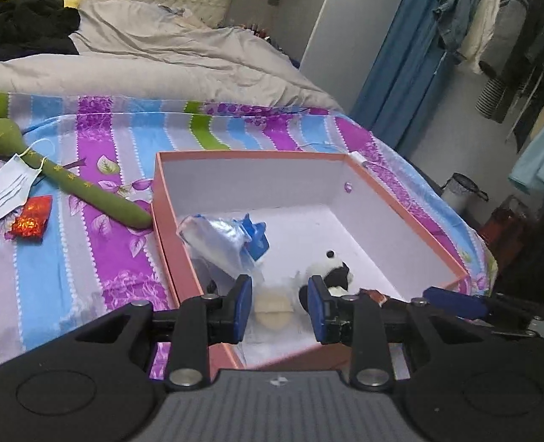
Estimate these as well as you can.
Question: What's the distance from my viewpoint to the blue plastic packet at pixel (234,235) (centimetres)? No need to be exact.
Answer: 28 cm

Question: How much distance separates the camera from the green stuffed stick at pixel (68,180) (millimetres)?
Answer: 430 mm

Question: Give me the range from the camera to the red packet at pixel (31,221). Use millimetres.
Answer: 355 mm

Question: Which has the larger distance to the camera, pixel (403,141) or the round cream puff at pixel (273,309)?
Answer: Pixel (403,141)

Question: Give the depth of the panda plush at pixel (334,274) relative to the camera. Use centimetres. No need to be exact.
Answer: 40 cm

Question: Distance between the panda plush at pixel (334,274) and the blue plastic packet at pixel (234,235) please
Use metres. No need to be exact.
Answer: 0.17 m

